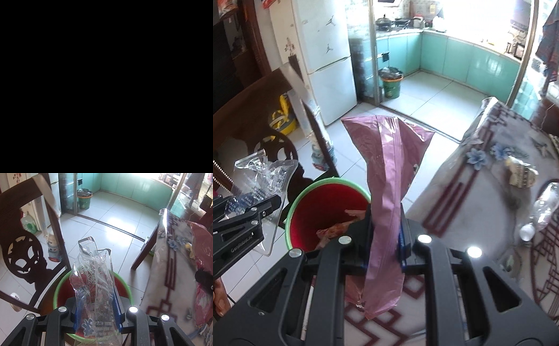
point 114,196 distance from the dark carved wooden chair at 15,243: 259.2 cm
the dark carved wooden chair at 15,243 or point 55,237 in front: the dark carved wooden chair at 15,243
dist point 18,257 to point 157,208: 278.2 cm
sensor-to-point 161,227 distance: 48.7 cm
point 108,340 camera depth: 7.2 cm
lens-to-point 157,208 distance: 222.1 cm
depth of point 114,196: 231.4 cm
distance from camera to point 108,336: 7.3 cm
